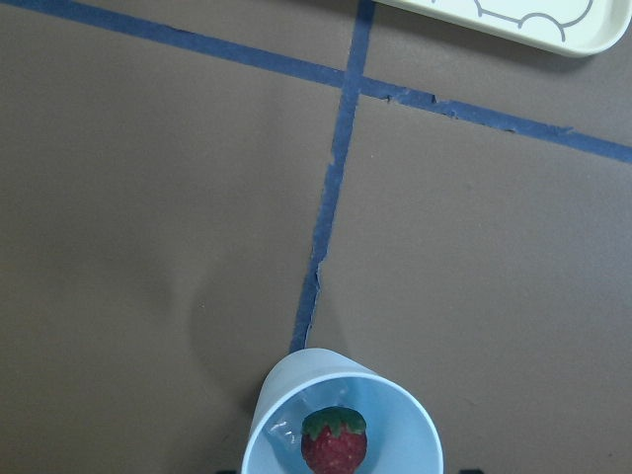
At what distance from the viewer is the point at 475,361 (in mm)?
266

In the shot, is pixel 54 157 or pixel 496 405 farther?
pixel 496 405

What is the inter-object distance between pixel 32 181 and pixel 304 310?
153 millimetres

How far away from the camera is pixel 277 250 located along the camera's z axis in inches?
9.76

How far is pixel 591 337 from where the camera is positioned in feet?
0.909

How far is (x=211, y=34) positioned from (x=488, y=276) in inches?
8.02

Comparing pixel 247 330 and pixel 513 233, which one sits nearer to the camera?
pixel 247 330

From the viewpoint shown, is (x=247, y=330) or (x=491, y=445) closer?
(x=247, y=330)

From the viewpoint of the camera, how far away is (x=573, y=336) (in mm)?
275

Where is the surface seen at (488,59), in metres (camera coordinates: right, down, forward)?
(0.099, -0.104, 0.266)

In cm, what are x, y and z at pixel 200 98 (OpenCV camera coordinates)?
(-6.1, -7.4, 24.1)

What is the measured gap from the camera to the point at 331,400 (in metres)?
0.246

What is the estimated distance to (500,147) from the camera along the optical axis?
267mm

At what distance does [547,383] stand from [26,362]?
28.7 centimetres

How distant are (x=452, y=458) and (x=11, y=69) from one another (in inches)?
12.37

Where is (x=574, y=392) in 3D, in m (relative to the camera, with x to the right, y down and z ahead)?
(0.155, 0.092, 0.276)

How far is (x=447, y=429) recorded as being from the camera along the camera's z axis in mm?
263

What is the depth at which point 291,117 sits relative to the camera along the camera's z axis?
249 millimetres

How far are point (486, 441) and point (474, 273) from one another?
9.9 centimetres

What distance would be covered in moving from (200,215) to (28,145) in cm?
9.1

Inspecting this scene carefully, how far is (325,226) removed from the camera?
0.252 m
